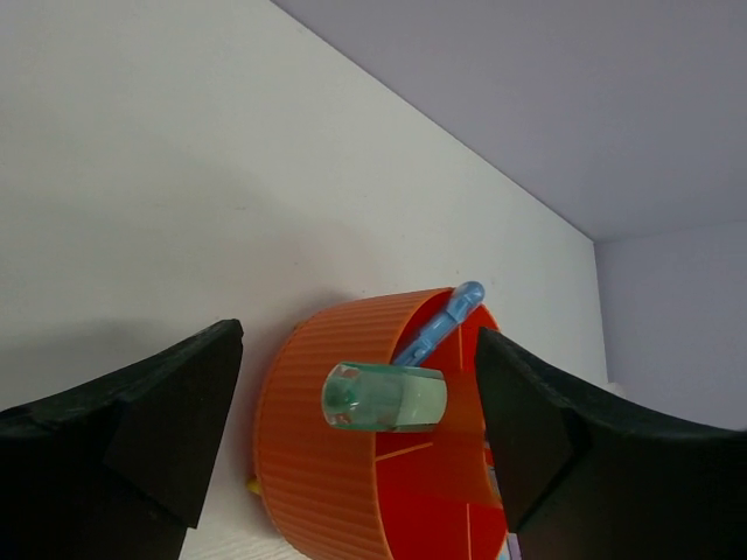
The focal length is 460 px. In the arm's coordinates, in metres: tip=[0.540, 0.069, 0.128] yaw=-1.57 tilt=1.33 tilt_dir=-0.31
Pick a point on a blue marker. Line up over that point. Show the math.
Blue marker: pixel (468, 296)
Where the gripper would land: (179, 359)
Error right in the image ≈ 0.086 m
Error up in the image ≈ 0.032 m
Image right, in the arm's axes = (cos(yaw), sin(yaw)) = (cos(-1.57), sin(-1.57)) = (0.001, -1.000)
Image up, in the arm's axes = (-sin(yaw), cos(yaw)) = (1.000, 0.001)
Move = error right × image right + error up × image up = 0.086 × (0.001, -1.000) + 0.032 × (1.000, 0.001) = (0.032, -0.086) m
Goal = tip + move = (0.540, 0.069) + (0.032, -0.086) = (0.572, -0.017) m
Length of the move = √(0.032² + (-0.086)²) = 0.092 m
Already lined up (within 0.02 m)? 0.092 ≥ 0.02, so no
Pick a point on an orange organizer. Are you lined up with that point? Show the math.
Orange organizer: pixel (348, 495)
Where the gripper would land: (179, 359)
Error right in the image ≈ 0.033 m
Error up in the image ≈ -0.055 m
Image right, in the arm's axes = (cos(yaw), sin(yaw)) = (cos(-1.57), sin(-1.57)) = (0.001, -1.000)
Image up, in the arm's axes = (-sin(yaw), cos(yaw)) = (1.000, 0.001)
Move = error right × image right + error up × image up = 0.033 × (0.001, -1.000) + (-0.055) × (1.000, 0.001) = (-0.055, -0.033) m
Goal = tip + move = (0.540, 0.069) + (-0.055, -0.033) = (0.485, 0.036) m
Length of the move = √((-0.055)² + (-0.033)²) = 0.064 m
Lined up (within 0.02 m)? 0.064 ≥ 0.02, so no
